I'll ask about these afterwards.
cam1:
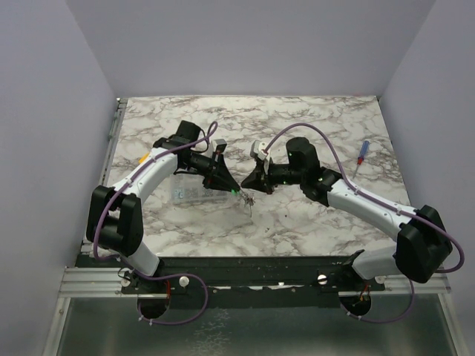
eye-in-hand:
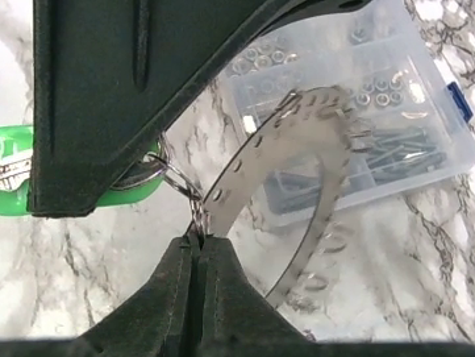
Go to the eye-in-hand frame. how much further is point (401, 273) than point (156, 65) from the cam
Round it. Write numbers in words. twenty-one centimetres
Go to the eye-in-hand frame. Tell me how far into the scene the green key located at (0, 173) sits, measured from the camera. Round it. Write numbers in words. twelve centimetres
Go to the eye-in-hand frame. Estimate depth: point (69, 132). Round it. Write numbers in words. twelve centimetres
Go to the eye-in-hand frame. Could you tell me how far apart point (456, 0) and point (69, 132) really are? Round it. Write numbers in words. thirty-eight centimetres
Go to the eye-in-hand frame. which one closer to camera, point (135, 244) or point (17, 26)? point (135, 244)
